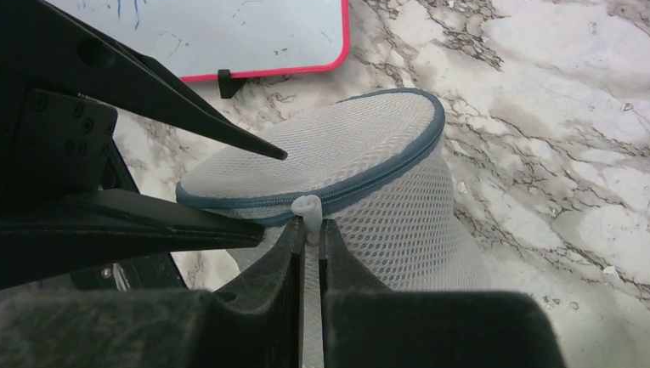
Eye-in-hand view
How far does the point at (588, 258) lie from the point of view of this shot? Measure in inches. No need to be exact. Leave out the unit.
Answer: 11
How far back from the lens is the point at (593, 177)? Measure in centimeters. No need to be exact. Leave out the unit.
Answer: 29
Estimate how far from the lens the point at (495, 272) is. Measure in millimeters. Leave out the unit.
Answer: 295
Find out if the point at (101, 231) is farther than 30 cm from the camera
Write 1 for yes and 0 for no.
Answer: 0
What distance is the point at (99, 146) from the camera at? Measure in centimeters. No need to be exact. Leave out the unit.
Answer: 16
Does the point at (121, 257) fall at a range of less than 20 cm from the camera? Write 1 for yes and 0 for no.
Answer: 1
